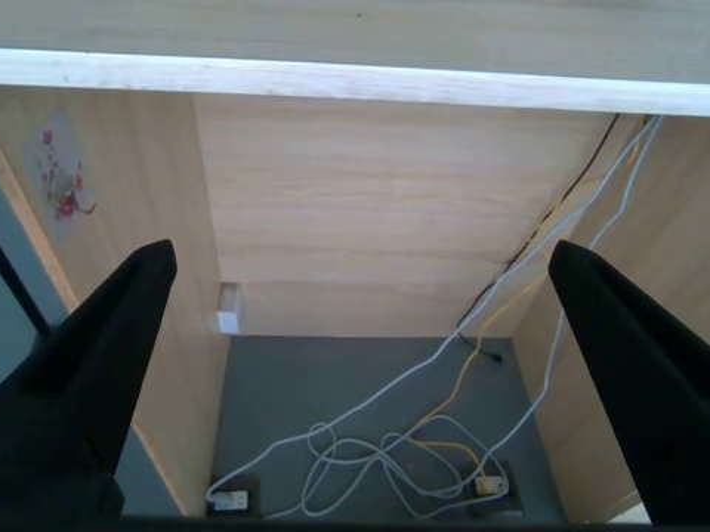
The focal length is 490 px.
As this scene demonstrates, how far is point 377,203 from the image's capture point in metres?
0.95

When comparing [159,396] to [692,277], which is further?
[692,277]

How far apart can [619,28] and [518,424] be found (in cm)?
101.0

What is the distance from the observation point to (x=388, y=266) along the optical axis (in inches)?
42.51

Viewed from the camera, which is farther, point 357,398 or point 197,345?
point 357,398

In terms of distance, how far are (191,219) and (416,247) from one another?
1.532 feet

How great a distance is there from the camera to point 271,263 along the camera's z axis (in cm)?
105.3

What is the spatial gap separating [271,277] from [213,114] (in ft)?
1.29

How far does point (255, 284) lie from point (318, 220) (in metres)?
0.23

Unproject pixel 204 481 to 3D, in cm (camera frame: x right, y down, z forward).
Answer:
(-29.2, 42.1, 96.1)

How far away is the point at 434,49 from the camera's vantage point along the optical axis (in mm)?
256

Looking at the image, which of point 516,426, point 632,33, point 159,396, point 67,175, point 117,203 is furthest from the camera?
point 516,426

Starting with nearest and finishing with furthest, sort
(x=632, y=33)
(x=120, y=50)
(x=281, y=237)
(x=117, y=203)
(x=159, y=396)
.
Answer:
(x=120, y=50) → (x=632, y=33) → (x=117, y=203) → (x=159, y=396) → (x=281, y=237)

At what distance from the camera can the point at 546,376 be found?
113.6cm

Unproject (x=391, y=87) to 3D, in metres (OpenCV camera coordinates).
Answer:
(0.017, -0.085, 0.240)

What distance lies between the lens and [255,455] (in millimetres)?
1053

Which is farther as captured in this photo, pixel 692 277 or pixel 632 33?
pixel 692 277

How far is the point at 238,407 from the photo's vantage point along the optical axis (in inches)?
43.66

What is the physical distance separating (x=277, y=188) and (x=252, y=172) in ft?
0.18

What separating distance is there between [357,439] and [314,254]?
1.374 ft

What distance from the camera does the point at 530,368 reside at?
1.20 metres

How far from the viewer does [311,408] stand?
3.703ft

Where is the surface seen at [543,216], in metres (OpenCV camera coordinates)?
(0.370, -0.097, 1.002)
